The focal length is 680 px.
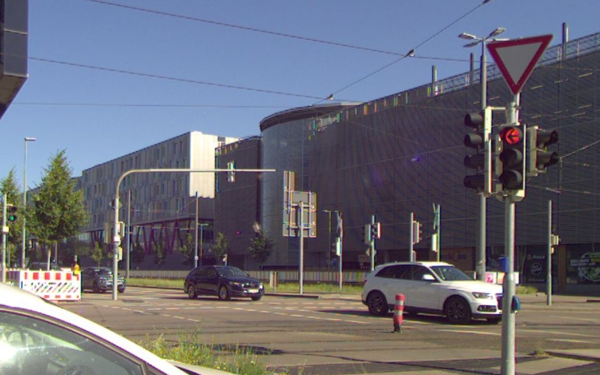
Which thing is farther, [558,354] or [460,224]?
[460,224]

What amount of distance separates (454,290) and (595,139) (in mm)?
55650

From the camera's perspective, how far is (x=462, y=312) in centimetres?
2081

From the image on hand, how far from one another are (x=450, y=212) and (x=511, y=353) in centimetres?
7225

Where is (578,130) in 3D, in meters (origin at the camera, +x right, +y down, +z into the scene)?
(25.79, -4.83, 71.43)

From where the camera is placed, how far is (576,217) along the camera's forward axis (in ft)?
234

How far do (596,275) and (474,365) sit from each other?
64.7 meters

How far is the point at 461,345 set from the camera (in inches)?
471

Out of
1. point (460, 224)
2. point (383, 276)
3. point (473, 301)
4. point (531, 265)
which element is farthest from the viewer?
point (460, 224)

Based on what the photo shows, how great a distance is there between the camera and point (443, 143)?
8369 centimetres

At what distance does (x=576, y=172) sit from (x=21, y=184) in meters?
53.6

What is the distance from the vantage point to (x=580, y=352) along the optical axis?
11.4 metres

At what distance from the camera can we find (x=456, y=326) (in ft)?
52.6

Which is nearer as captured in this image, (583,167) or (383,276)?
(383,276)

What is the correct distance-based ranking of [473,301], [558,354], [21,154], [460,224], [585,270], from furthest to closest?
[460,224] > [585,270] > [21,154] > [473,301] > [558,354]

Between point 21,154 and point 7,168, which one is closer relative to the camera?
point 21,154

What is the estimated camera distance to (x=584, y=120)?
7121cm

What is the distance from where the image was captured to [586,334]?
48.6 feet

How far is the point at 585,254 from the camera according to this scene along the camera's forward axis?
6999 cm

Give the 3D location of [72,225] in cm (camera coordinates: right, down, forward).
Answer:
(-1197, 188, 3446)

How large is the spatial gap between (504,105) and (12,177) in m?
39.4

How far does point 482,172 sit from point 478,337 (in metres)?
4.96

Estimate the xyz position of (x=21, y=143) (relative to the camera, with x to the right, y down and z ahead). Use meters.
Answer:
(-16.40, -2.56, 38.53)
